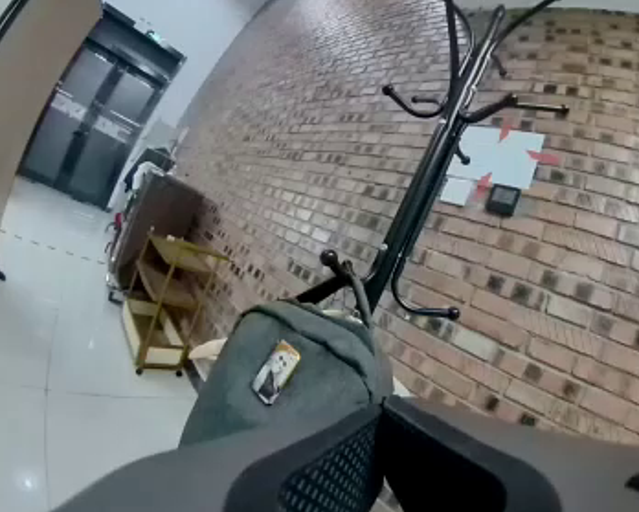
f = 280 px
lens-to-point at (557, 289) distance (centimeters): 51
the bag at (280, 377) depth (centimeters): 29
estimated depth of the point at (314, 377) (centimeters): 28
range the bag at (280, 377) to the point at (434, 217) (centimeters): 71
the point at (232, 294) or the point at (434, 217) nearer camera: point at (434, 217)
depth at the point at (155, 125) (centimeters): 393
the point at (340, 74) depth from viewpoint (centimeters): 146
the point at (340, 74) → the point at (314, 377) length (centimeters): 168
